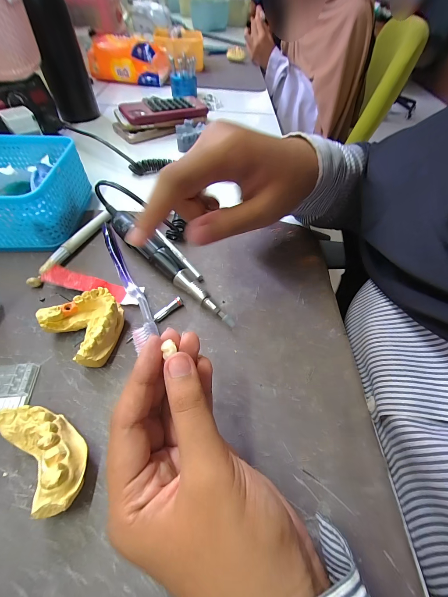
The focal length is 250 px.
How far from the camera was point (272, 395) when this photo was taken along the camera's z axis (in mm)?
192

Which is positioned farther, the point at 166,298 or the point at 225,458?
the point at 166,298

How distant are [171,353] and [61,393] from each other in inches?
4.64

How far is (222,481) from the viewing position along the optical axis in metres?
0.098

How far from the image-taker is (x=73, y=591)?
12.7 cm

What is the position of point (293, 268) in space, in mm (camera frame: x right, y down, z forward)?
(77, -33, 272)

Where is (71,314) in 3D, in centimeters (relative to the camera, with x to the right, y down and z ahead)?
(-12.7, 1.3, 20.5)

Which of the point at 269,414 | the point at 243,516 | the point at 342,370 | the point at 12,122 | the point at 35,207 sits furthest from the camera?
the point at 12,122

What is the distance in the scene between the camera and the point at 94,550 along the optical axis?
0.449 feet

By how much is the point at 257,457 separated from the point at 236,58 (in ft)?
3.353

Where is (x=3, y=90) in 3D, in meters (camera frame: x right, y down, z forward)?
(-0.305, -0.288, 0.339)

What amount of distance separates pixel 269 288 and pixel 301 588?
20.2cm

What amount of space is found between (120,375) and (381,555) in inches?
7.86

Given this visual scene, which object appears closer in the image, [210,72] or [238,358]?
[238,358]

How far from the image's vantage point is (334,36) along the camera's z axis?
66.9 centimetres

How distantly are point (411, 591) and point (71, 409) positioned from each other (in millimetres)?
231

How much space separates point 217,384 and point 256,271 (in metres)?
0.128

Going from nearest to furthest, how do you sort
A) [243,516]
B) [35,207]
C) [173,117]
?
1. [243,516]
2. [35,207]
3. [173,117]

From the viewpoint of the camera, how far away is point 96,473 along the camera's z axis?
0.516 ft

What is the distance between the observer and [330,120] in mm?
752

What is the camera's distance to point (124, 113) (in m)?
0.419

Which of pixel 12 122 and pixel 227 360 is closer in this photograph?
pixel 227 360

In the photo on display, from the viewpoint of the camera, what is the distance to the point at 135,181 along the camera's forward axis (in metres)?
0.368
